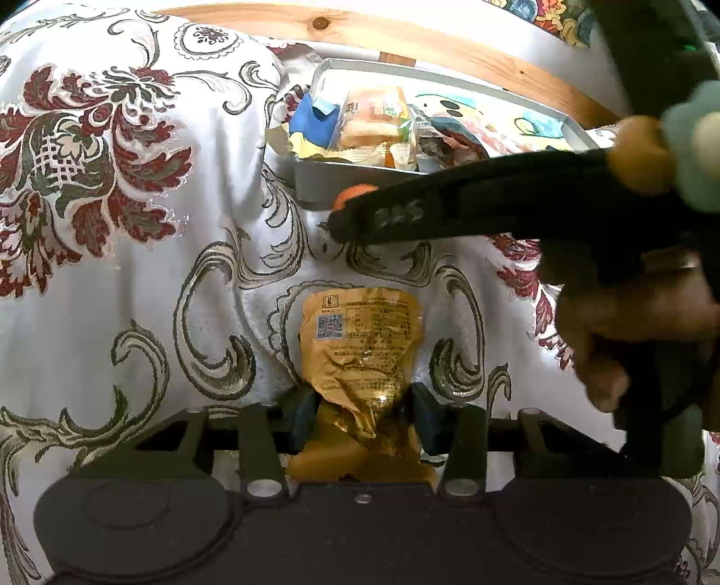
Query: Estimate the camera's range to pixel x=473, y=452. Measure in centimeters.
Result: About 7.3 centimeters
Query: Could you estimate how far pixel x=333, y=492 is from the camera? Measure in centimeters.
Result: About 6.0 centimeters
Query: What depth does the camera see pixel x=178, y=170 at? Measure in centimeters.
Result: About 16.1 centimeters
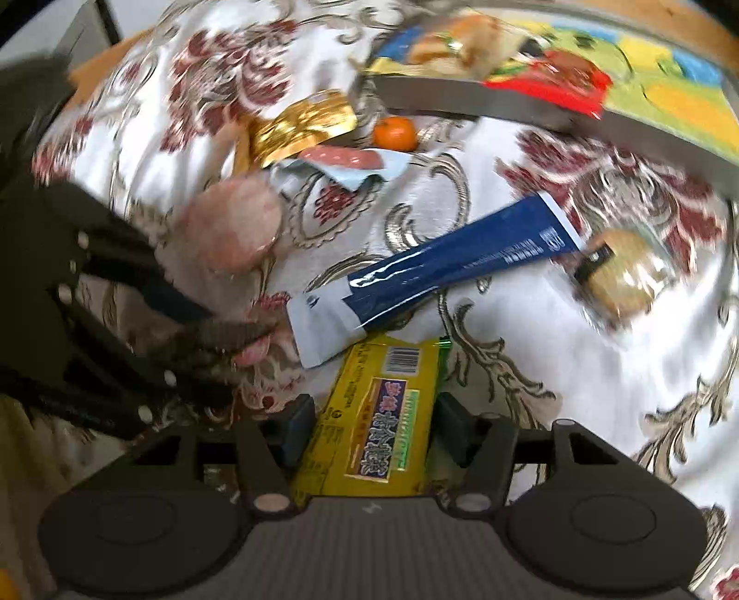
Query: Estimate the camera's range to pixel x=602, y=189. Measure in centimeters.
Result: About 16.9 centimeters
Query: Could you estimate how far pixel x=244, y=61 is from the camera? Measure in centimeters.
Result: About 23.8 centimeters
Query: What depth does the camera see pixel x=524, y=330 at? Measure in centimeters.
Result: About 17.0 centimeters
